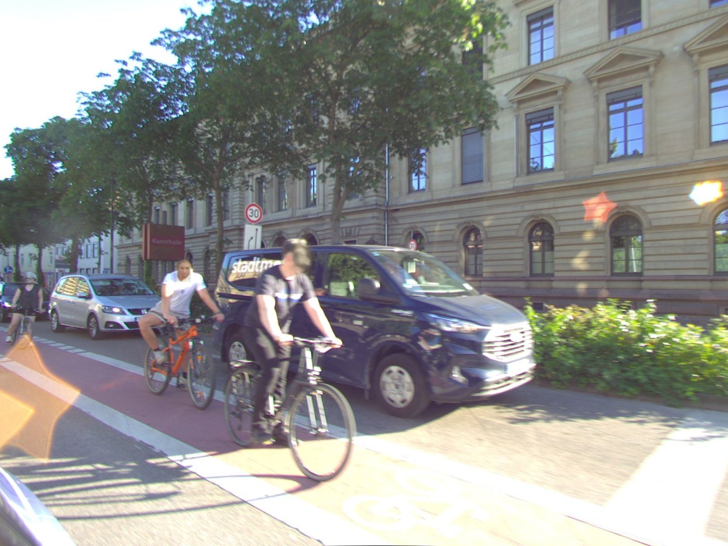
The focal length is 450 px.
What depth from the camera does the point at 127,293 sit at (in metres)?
13.7

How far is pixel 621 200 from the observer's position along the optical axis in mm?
17638

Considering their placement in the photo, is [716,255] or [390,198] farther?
[390,198]

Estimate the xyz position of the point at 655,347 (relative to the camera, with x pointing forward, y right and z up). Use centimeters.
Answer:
(571, 376, -94)

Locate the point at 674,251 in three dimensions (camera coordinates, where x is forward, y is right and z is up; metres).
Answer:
(16.37, 11.51, 0.78)

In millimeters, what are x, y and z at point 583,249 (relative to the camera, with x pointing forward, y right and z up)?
(18599, 9210, 957)

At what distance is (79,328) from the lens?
12.4 metres

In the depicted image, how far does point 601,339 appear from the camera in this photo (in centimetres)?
667

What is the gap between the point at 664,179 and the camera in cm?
1665

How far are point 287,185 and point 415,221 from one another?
1032 cm

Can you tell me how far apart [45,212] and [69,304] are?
665 inches

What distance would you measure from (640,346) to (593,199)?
47.0 feet

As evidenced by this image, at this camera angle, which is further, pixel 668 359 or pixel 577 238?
pixel 577 238

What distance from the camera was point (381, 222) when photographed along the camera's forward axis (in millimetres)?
25504

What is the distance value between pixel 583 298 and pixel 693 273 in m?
3.86

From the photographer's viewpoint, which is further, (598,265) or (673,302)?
(598,265)

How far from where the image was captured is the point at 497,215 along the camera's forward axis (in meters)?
21.3

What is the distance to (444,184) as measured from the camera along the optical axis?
77.0ft

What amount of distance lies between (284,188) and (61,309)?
18781mm

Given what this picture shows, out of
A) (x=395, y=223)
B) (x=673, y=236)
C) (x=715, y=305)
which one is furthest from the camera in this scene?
(x=395, y=223)

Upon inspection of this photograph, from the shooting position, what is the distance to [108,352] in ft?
32.6

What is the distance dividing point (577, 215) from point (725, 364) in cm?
1470

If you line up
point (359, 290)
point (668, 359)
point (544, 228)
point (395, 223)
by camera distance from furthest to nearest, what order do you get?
1. point (395, 223)
2. point (544, 228)
3. point (668, 359)
4. point (359, 290)
